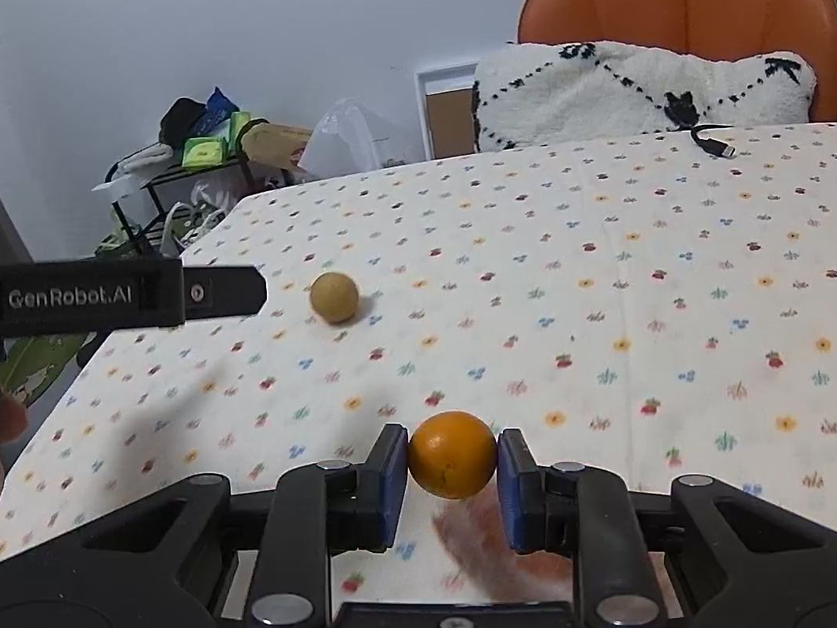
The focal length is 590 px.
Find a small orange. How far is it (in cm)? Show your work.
Position in the image: (452, 454)
Endpoints: (452, 411), (452, 499)
Apparent span = 499 - 411 = 88 px
Actual span ≈ 2.0 cm
Distance = focal length * actual span / apparent span = 590 * 2.0 / 88 = 13.4 cm
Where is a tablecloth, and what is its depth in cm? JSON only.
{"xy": [677, 283], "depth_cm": 26.9}
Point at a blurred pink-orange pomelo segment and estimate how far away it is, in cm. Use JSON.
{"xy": [488, 547], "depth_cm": 17.4}
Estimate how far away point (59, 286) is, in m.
0.129
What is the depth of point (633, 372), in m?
0.230
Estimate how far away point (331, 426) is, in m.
0.245
